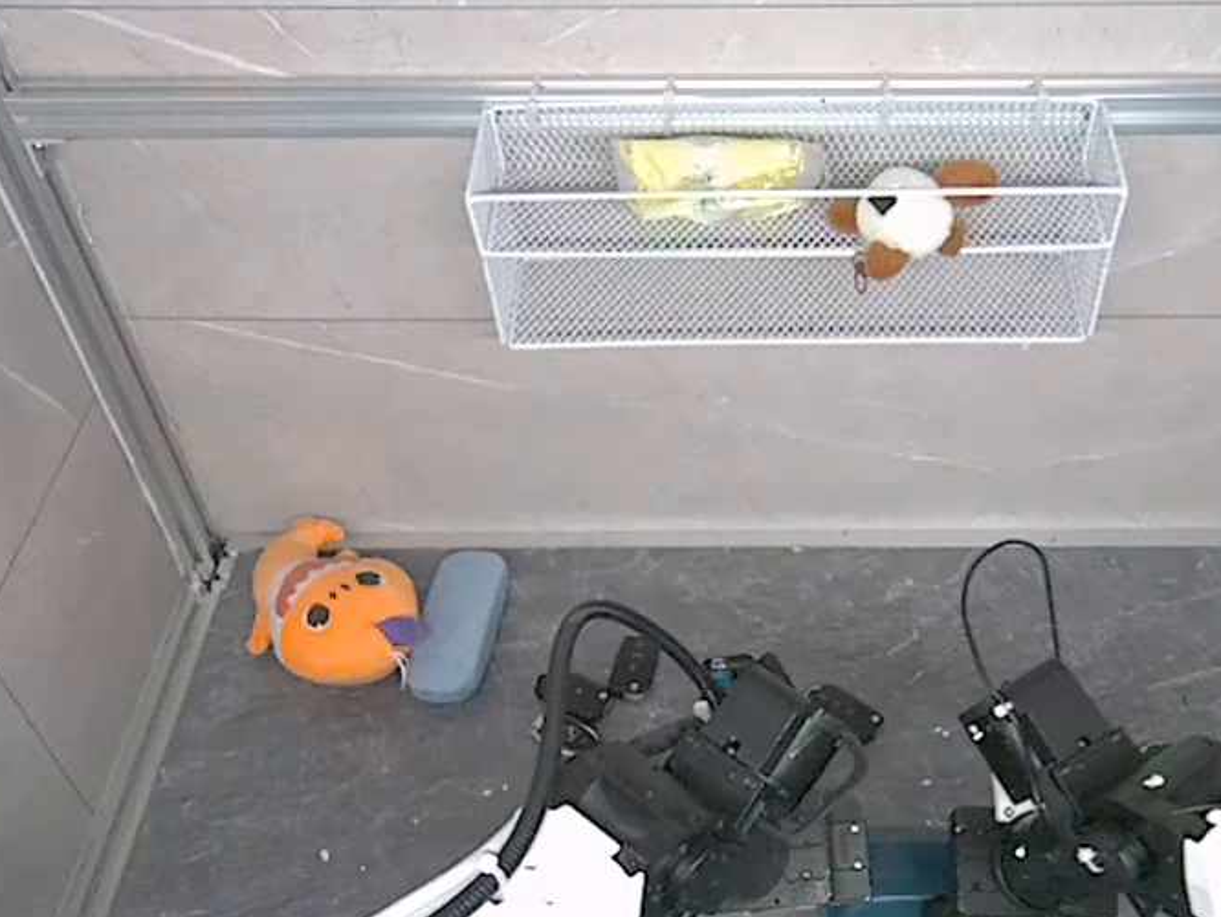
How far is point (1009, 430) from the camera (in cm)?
118.3
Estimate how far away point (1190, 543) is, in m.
1.241
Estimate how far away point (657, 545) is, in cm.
123.6
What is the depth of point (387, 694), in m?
1.106
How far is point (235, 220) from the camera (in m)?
1.027
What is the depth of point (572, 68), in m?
0.931
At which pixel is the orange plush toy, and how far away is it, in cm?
(329, 611), 107.0 cm
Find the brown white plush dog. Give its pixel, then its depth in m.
(899, 217), 0.872 m
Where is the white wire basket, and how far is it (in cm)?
(886, 220), 87.3 cm
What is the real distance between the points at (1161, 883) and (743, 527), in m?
0.703
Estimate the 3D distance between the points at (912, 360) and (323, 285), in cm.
48.2
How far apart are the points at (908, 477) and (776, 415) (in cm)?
14.3
